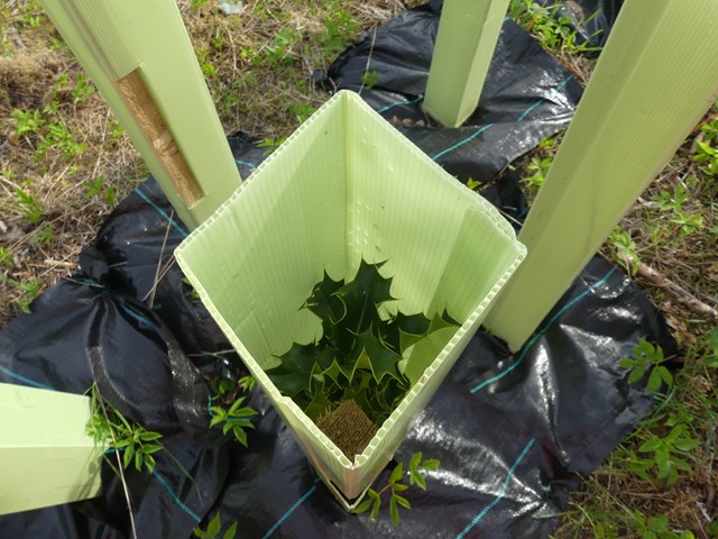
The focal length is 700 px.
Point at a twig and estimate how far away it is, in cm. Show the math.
Pixel: (159, 265)
Edges: (149, 307), (173, 210)
Apparent span = sqrt((173 - 149)**2 + (307 - 210)**2) = 100 px
Physical span ~ 12.3 cm
Distance = focal length * physical span / apparent span = 700 * 12.3 / 100 = 86.1 cm
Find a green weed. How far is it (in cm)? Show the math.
Pixel: (121, 434)
Edges: (88, 392), (154, 464)
Apparent span = sqrt((154 - 88)**2 + (464 - 392)**2) = 98 px
Physical span ~ 10.4 cm
Distance = focal length * physical span / apparent span = 700 * 10.4 / 98 = 74.3 cm
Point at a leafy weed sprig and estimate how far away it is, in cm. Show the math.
Pixel: (398, 487)
Edges: (355, 513), (434, 458)
Apparent span = sqrt((434 - 355)**2 + (513 - 458)**2) = 96 px
Physical span ~ 10.2 cm
Distance = focal length * physical span / apparent span = 700 * 10.2 / 96 = 74.4 cm
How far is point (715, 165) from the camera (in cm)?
94.4
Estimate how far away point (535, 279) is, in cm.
73.2
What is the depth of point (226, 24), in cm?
111.9
